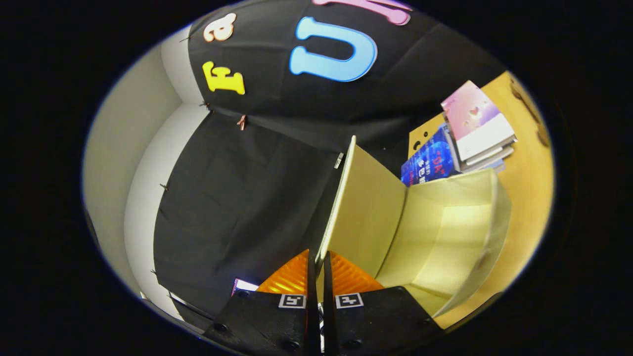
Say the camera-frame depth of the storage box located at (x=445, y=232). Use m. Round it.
0.29
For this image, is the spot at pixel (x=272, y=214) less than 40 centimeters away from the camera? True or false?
false
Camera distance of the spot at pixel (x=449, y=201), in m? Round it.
0.29
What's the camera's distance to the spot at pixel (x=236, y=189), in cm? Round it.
91
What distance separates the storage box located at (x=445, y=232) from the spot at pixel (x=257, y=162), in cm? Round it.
101
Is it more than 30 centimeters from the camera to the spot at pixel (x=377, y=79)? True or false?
true
